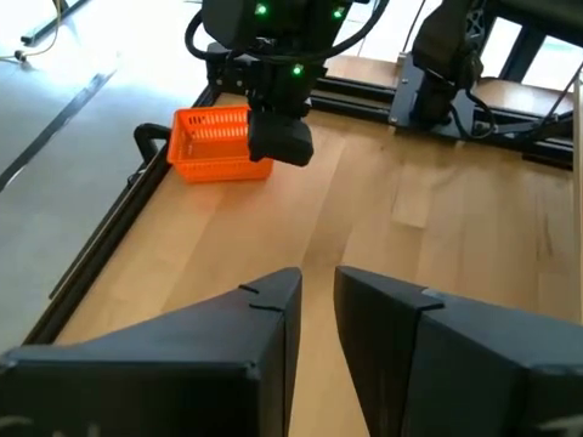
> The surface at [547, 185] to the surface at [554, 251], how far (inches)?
4.8
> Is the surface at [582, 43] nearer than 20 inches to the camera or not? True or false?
false
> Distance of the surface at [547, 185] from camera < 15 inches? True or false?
false
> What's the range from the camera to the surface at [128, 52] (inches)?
91.0
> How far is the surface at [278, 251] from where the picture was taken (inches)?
20.8
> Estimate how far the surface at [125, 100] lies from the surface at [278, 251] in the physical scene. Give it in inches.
72.7
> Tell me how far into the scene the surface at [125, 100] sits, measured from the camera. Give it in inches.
79.7
